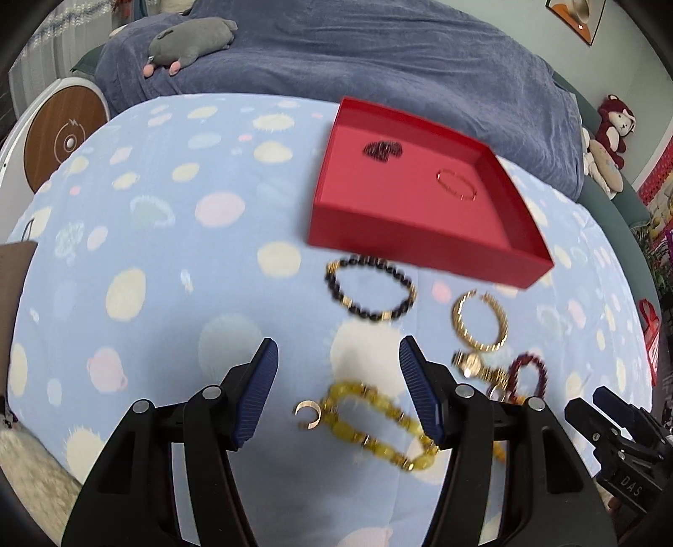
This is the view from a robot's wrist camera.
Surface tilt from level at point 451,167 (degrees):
1 deg
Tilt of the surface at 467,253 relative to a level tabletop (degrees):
88 deg
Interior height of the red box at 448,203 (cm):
4.8 cm
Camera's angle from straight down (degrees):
34 deg
